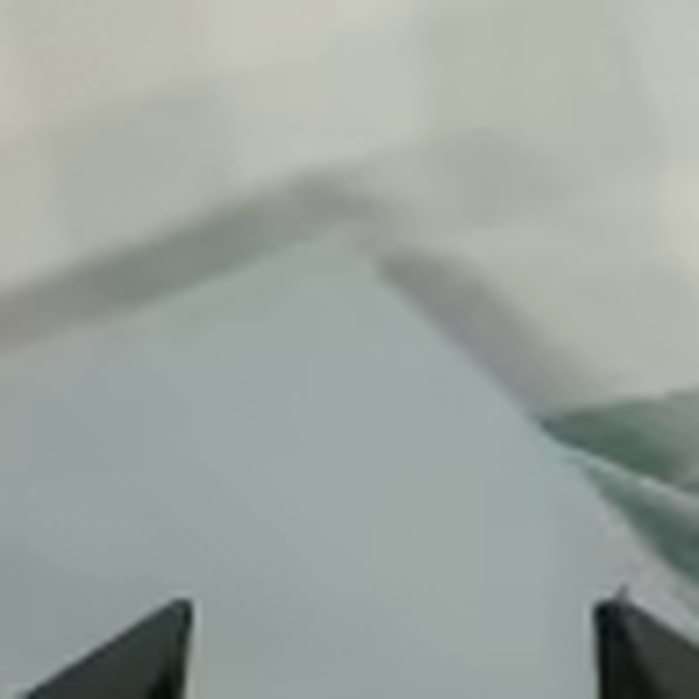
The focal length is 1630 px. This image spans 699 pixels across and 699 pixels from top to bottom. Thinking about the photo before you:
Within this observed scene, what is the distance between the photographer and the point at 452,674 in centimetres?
35.5

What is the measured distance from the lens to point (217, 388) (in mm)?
356

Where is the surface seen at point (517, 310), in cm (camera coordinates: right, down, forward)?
(3.4, -0.8, 32.7)

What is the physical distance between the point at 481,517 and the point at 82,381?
95mm

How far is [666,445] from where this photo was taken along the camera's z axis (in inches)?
12.86

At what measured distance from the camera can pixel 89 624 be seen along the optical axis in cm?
38.5

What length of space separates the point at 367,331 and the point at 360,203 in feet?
0.090

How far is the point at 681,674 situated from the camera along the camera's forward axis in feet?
0.556

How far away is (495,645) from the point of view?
350 mm

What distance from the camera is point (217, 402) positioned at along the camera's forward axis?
1.171ft

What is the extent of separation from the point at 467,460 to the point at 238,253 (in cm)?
6.5

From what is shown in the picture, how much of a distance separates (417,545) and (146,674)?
7.28 inches

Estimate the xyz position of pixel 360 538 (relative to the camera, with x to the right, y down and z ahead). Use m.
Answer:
(0.002, 0.041, 0.355)

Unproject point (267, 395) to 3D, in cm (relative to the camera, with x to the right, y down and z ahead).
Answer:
(-1.8, 1.0, 35.3)

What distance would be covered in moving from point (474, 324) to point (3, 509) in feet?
0.412

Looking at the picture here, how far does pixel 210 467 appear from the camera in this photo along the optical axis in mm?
362

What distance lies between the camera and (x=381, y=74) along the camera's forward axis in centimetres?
32.0

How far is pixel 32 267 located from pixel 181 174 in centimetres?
4.4
